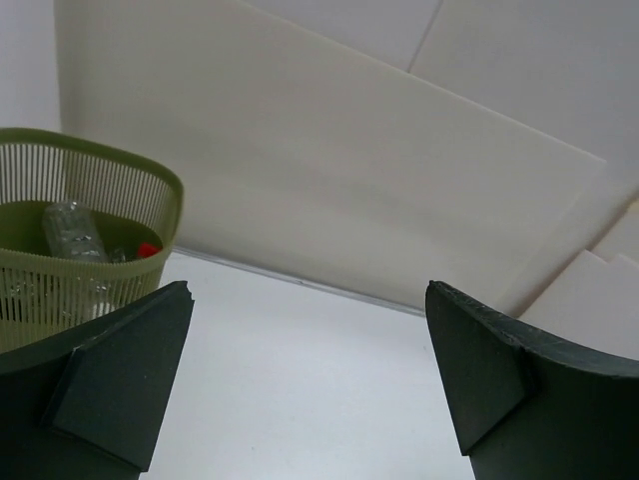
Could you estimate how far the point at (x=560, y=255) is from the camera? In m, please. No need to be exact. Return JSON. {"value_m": 1.05}
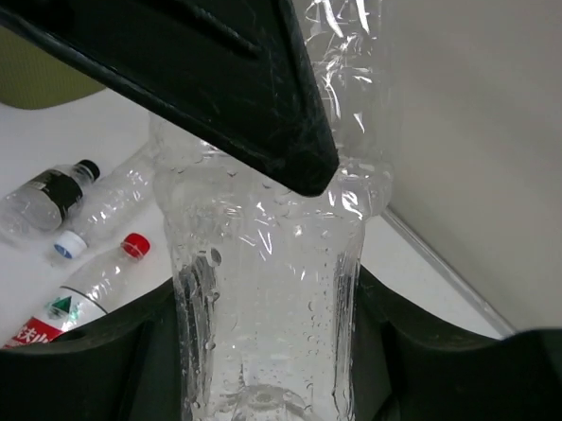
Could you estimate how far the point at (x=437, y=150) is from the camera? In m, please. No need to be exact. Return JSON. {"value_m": 0.63}
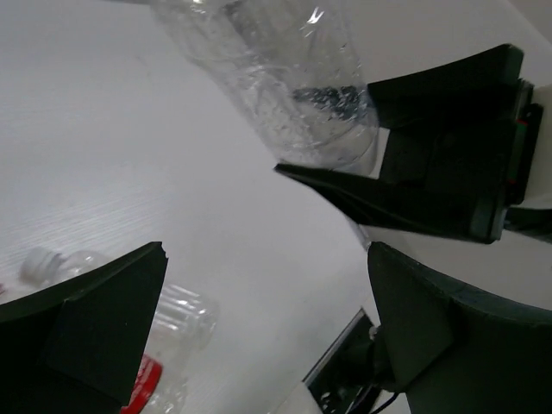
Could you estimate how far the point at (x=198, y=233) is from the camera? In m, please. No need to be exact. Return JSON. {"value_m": 0.49}
